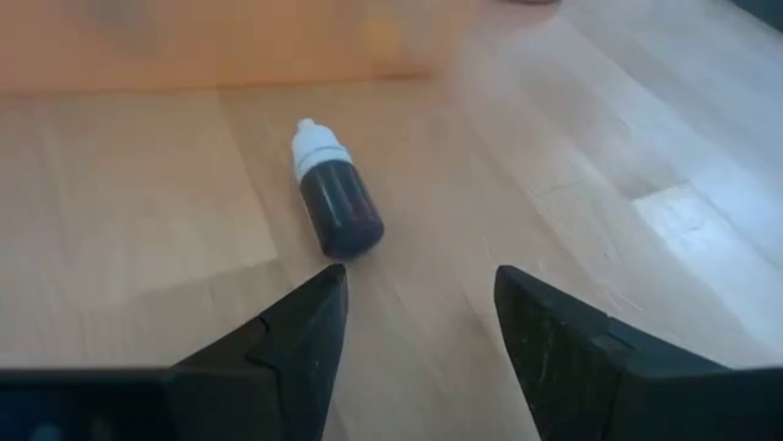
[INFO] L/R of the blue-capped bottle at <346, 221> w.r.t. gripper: Left
